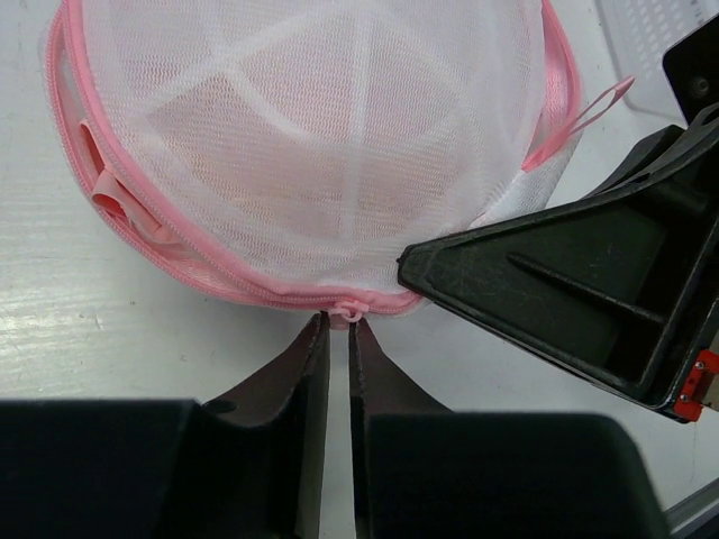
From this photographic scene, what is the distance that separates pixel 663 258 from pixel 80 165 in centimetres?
18.1

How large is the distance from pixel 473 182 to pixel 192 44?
0.092 metres

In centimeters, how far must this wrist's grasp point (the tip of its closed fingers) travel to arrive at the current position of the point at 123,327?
12.1

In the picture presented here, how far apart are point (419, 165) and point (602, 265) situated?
6.9 centimetres

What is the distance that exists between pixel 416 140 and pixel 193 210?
6.7 cm

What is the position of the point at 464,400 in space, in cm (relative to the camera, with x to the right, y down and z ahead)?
(7.0, 8.4, 28.6)

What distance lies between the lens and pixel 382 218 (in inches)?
5.31

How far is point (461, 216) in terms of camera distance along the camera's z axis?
14.7 cm

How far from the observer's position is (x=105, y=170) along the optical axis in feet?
0.392

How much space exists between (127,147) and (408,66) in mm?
80

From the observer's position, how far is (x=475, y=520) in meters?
0.029

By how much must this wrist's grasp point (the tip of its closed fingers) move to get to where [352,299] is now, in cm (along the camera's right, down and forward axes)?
(0.4, -0.9, -1.0)

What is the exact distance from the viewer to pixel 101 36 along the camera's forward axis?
10.8cm

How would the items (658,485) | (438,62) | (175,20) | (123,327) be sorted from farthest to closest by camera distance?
(658,485) > (123,327) > (438,62) > (175,20)

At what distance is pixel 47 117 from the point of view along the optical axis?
214 mm

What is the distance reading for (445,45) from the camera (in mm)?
131

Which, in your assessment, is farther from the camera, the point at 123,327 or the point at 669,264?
the point at 123,327

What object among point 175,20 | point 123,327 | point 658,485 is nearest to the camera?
point 175,20

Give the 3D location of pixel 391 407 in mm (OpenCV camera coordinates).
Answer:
(6, 24, 77)

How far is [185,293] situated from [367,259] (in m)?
0.126

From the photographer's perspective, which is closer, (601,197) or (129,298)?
(601,197)

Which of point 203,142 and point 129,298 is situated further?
point 129,298

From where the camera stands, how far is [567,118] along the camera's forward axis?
0.165m

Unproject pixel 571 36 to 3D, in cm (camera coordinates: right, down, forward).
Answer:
(22.1, -24.5, 45.1)

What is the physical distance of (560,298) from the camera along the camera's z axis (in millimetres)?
142

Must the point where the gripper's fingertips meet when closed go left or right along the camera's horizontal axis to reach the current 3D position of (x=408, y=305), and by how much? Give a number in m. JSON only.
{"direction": "right", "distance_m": 0.023}

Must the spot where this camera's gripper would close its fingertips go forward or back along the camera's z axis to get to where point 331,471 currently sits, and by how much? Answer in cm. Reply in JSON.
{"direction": "forward", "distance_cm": 8.8}
